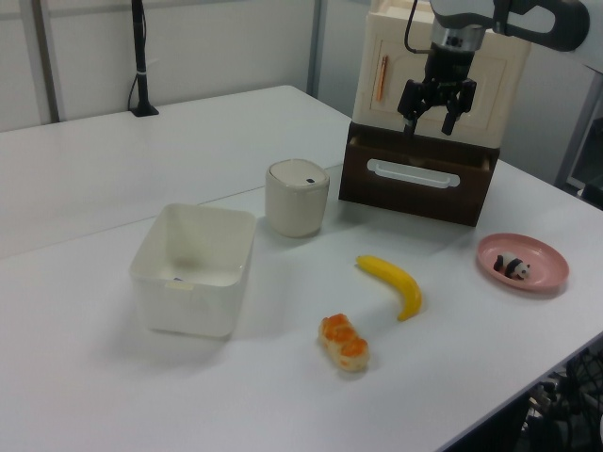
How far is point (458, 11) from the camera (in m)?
0.796
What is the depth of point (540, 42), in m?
0.712
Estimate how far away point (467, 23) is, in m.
0.799
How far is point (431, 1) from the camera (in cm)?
82.9
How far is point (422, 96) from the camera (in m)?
1.032
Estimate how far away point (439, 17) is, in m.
0.830
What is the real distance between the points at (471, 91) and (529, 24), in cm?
33.3
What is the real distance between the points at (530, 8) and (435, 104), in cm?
32.3
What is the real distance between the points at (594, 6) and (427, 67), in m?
0.354
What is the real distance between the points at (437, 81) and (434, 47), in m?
0.057
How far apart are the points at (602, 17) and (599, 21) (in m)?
0.005
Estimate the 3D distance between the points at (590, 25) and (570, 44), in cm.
2.8
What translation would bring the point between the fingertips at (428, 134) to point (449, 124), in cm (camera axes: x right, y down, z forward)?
4.2, -1.9, 0.6
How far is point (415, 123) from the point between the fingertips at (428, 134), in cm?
5.7
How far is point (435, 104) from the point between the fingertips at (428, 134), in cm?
6.7
